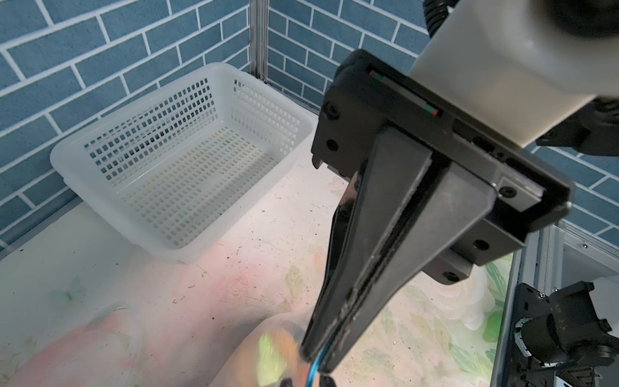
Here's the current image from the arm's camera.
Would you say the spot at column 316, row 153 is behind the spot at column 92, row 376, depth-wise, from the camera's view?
No
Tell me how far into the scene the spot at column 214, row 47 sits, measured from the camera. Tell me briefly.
The spot at column 214, row 47 sits about 64.6 cm away.
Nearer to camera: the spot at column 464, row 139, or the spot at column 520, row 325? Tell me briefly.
The spot at column 464, row 139 is the nearer one.
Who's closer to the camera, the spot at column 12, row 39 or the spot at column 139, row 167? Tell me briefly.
The nearer one is the spot at column 12, row 39.
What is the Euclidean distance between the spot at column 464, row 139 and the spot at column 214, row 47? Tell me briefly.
Around 66.4 cm.
